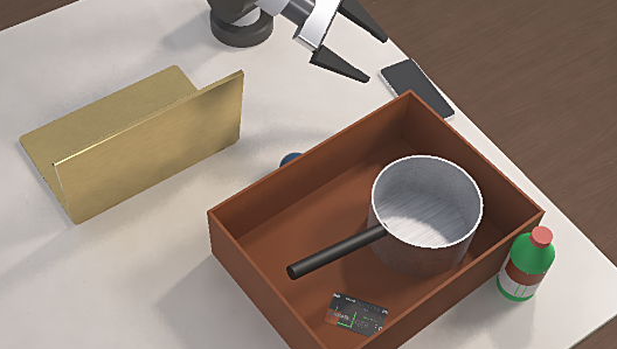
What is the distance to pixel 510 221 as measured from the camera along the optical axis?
4.136 feet

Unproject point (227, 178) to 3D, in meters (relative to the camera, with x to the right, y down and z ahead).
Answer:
(-0.136, 0.006, 1.345)

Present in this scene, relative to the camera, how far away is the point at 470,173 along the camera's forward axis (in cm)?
128.5

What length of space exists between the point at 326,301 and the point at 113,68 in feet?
2.00

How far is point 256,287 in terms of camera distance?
45.34 inches

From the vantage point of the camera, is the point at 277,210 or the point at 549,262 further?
the point at 277,210

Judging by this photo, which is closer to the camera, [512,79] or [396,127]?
[396,127]

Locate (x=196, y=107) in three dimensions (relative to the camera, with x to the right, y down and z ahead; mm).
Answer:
(-168, -100, 1215)

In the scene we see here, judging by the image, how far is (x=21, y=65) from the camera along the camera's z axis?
1475 mm

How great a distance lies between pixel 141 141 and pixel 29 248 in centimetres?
25.6

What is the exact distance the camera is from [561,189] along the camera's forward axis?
8.145ft

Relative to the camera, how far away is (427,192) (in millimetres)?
1332

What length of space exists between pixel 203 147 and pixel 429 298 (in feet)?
1.53

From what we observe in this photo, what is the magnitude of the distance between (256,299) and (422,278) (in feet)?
0.86

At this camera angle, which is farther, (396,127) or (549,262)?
(396,127)

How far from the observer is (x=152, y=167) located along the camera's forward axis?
1.28 m

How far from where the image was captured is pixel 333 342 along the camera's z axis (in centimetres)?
117.3
